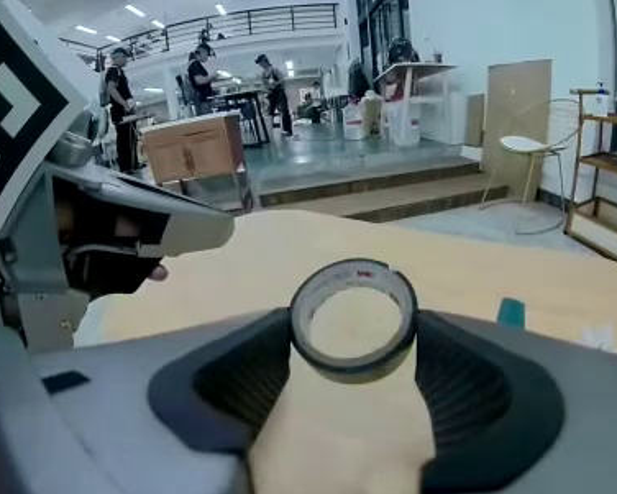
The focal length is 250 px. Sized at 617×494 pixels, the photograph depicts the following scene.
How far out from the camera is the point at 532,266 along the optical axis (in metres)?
0.299

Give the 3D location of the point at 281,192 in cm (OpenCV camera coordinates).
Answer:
(-18.7, -35.7, 164.9)

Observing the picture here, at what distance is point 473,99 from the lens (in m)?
1.566

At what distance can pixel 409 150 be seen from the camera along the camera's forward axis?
6.207ft

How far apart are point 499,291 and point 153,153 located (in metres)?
1.826

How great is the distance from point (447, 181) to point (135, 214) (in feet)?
6.235

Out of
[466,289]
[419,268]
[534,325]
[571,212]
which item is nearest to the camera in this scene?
[534,325]

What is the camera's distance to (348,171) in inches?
71.04

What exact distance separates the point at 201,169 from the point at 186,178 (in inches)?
4.71

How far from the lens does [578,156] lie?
70.5 centimetres

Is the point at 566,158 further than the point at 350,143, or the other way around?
the point at 350,143

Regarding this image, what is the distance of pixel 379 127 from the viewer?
8.782 ft

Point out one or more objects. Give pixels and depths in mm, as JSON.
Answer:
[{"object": "tape roll", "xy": [351, 320], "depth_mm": 317}]

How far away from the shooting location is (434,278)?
34.3 cm

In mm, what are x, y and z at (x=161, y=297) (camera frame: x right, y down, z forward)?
(-250, 93, 413)

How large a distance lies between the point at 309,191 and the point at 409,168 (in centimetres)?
78.1

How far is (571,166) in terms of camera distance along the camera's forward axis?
3.027 ft
